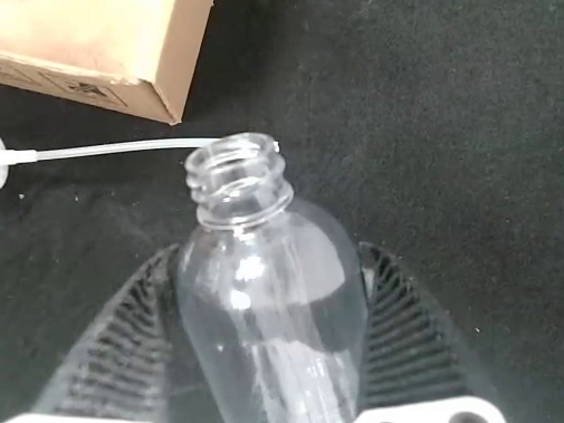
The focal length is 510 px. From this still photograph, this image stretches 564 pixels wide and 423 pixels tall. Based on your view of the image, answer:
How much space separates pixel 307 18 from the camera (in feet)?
0.656

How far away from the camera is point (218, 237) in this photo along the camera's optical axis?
4.30 inches

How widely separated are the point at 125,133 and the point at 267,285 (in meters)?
0.119

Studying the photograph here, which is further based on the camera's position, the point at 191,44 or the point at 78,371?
the point at 191,44

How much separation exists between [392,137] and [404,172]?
0.014 meters

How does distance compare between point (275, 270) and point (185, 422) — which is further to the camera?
point (185, 422)

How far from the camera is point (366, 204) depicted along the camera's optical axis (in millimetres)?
194

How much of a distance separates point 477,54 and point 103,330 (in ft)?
0.566

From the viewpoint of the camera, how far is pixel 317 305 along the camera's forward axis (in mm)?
105

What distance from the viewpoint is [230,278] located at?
0.348ft

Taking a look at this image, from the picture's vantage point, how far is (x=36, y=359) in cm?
19.4

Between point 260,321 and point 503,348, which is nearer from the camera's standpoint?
point 260,321

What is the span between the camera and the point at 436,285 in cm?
19.2

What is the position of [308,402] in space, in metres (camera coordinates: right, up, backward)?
(0.006, -0.041, -0.111)

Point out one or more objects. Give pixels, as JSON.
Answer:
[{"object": "clear bottle", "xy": [264, 305]}]

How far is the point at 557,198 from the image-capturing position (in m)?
0.193

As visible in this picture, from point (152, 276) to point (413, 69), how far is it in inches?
5.38

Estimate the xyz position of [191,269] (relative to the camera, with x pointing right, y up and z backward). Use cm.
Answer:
(-2.0, -1.3, -11.2)
